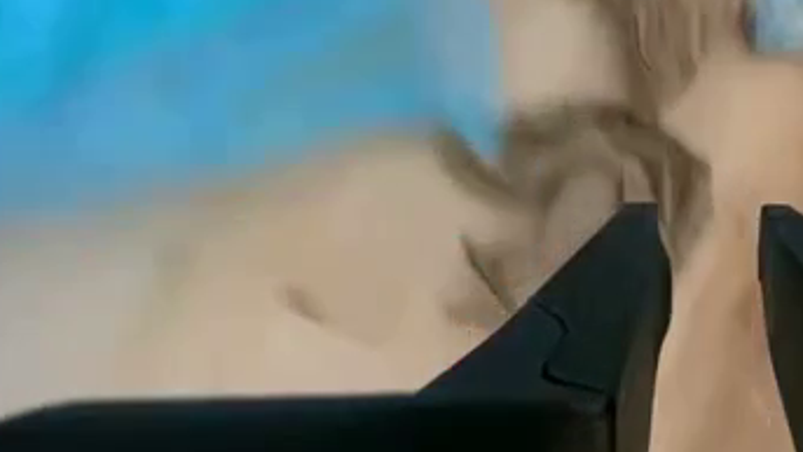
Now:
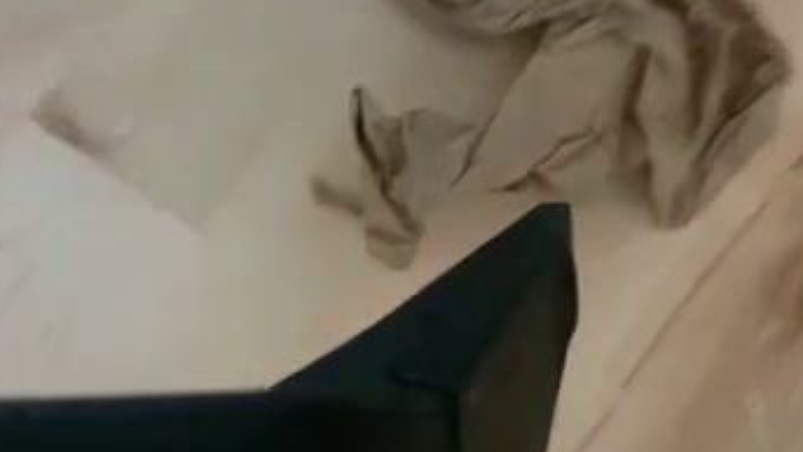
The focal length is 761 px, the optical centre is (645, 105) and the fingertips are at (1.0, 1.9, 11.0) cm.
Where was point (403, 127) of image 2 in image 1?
[495, 250]
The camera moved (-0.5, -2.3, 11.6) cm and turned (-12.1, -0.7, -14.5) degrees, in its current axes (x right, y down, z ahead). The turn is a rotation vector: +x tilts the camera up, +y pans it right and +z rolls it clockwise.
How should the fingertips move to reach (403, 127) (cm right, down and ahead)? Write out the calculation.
In image 1: (495, 250)
Lens distortion: small
Corrected for the turn = (495, 250) rotated by (12.1, 0.7, 14.5) degrees = (495, 49)
Parallax in x = 495 - 403 = 92 px
Pixels from centre = 495 - 645 = -150 px
Depth = (focal length * move right - pixels from centre * move ahead) / parallax = (761 * (-0.5) - (-150) * 11.6) / 92 = (-380.5 - (-1740)) / 92 = 1359.5 / 92 = 14.8 cm
Right of the camera = (x - centre x) * depth / focal length = (403 - 645) * 14.8 / 761 = -4.7 cm
Down from the camera = (y - centre y) * depth / focal length = (127 - 105) * 14.8 / 761 = 0.4 cm
From the fingertips = (right, down, depth) - fingertips = (-4.7, 0.4, 14.8) - (1.0, 1.9, 11.0) = (-5.7, -1.5, 3.8) cm
Would closing now pinch that exact spot? no
